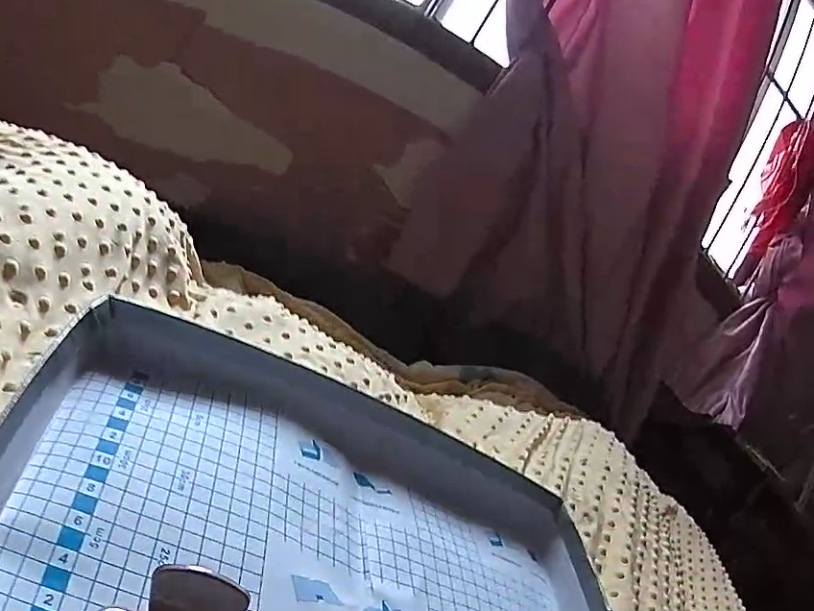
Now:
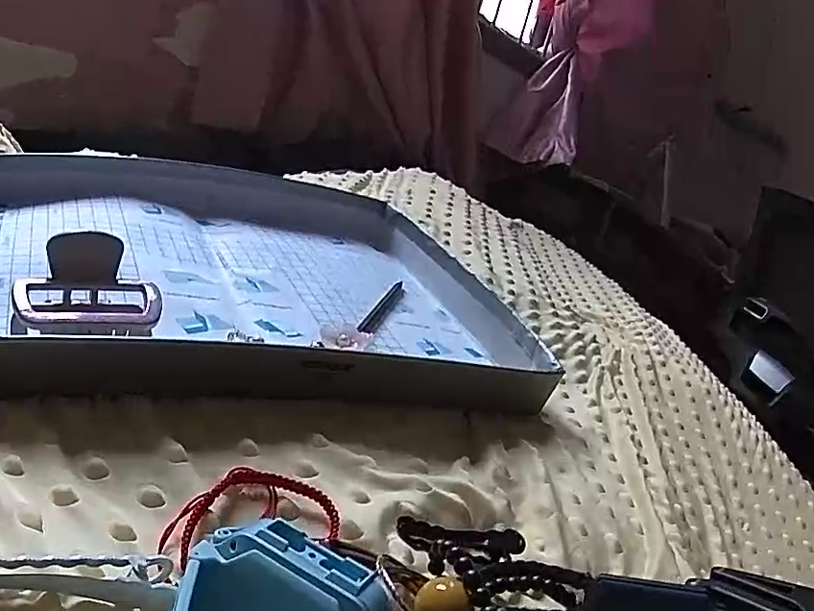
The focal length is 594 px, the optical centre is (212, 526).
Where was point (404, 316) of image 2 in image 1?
out of view
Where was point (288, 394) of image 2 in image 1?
out of view
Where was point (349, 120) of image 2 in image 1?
[540, 316]
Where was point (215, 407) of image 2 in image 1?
out of view
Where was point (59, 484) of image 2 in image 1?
out of view
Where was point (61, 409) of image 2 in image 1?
out of view
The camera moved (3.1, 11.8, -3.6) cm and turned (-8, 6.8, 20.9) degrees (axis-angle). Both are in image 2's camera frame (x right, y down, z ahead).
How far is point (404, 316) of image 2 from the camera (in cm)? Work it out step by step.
Same point in image 1: out of view, so can't triangulate
Estimated depth ≈ 35.0 cm
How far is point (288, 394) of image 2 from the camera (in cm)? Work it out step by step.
Same point in image 1: out of view, so can't triangulate
Estimated depth ≈ 24.4 cm
